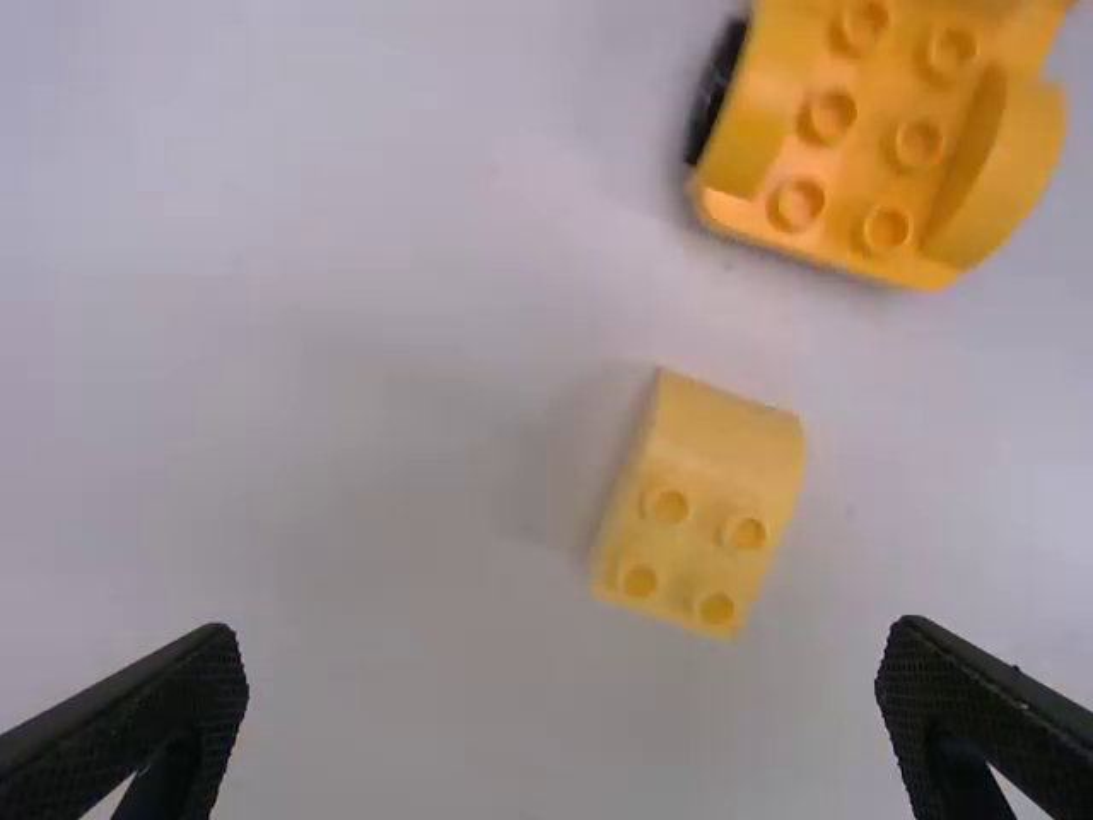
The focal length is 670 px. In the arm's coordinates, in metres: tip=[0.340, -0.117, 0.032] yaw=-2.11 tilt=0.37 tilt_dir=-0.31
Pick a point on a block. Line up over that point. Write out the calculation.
Block: at (695, 508)
Spot straight below the gripper: (587, 533)
Offset right in the image: about 0.023 m
Offset up in the image: about 0.012 m
Image right, in the arm's axes = (cos(yaw), sin(yaw)) = (cos(-2.11), sin(-2.11)) = (-0.513, -0.858)
Image up, in the arm's axes = (-sin(yaw), cos(yaw)) = (0.858, -0.513)
Move = offset right * image right + offset up * image up = 0.023 * (-0.513, -0.858) + 0.012 * (0.858, -0.513) = (-0.002, -0.026) m
Target = tip + move = (0.340, -0.117) + (-0.002, -0.026) = (0.338, -0.143) m
Distance to move = sqrt((-0.002)^2 + (-0.026)^2) = 0.026 m
Lined up before moving (within 0.02 m)? 0.026 >= 0.02, so no
